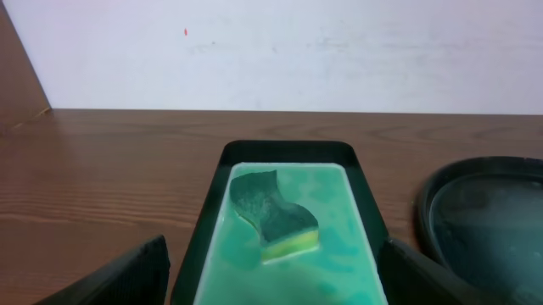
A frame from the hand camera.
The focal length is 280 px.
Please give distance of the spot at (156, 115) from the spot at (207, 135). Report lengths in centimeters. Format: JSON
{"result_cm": 16.1}
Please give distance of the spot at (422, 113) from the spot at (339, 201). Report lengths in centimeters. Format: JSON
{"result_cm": 37.3}
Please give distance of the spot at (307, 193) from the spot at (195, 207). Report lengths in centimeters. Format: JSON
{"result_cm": 14.6}
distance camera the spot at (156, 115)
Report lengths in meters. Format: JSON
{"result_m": 0.599}
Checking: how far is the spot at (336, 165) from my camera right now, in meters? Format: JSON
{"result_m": 0.416}
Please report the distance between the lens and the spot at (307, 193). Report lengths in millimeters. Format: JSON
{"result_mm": 367}
